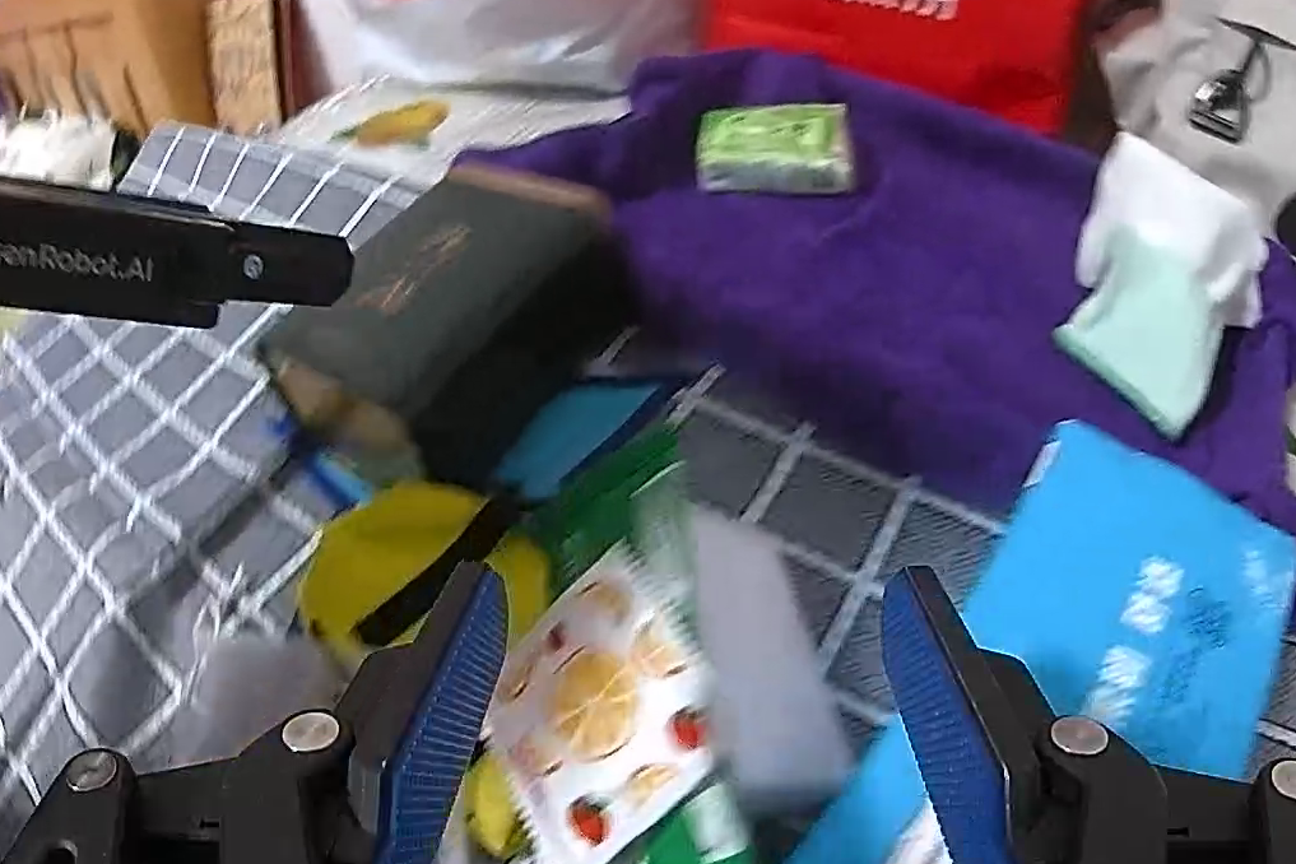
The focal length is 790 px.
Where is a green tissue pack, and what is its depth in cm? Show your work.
Location: (775, 149)
Endpoints: (693, 149), (853, 149)
Span in pixels = 853 - 693 = 160 px
Physical span ≈ 7.9 cm
Distance from the camera = focal length · physical span / span in pixels = 790 · 7.9 / 160 = 39.0 cm
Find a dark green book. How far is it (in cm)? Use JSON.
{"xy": [450, 303], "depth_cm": 24.7}
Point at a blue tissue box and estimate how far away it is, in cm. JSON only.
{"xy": [1125, 658], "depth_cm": 15.4}
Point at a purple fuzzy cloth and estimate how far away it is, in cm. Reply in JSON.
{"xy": [869, 275], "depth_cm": 33.6}
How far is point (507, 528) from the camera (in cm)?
22.9
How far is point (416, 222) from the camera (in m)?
0.281
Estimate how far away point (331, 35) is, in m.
0.754
